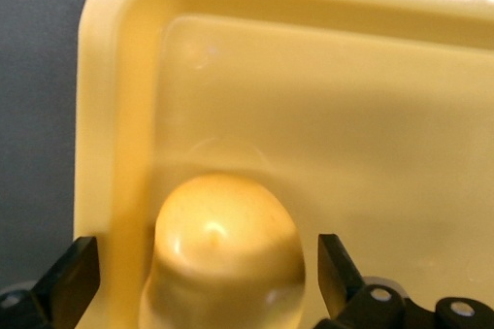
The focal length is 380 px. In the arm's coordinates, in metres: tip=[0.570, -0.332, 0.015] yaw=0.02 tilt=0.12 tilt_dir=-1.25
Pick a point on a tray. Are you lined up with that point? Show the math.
Tray: pixel (371, 89)
Spot straight below the gripper: (209, 259)
Gap right in the picture ~ 0.074 m
Gap up in the picture ~ 0.071 m
Picture right, in the arm's axes = (cos(yaw), sin(yaw)) = (cos(0.02), sin(0.02)) = (1.000, 0.020)
Picture up, in the arm's axes = (-sin(yaw), cos(yaw)) = (-0.020, 1.000)
Move = gap right * picture right + gap up * picture up = 0.074 * (1.000, 0.020) + 0.071 * (-0.020, 1.000) = (0.073, 0.072) m
Goal = tip + move = (0.570, -0.332) + (0.073, 0.072) = (0.643, -0.260) m
Length of the move = sqrt(0.073**2 + 0.072**2) = 0.103 m
Lined up (within 0.02 m)? 0.103 >= 0.02, so no
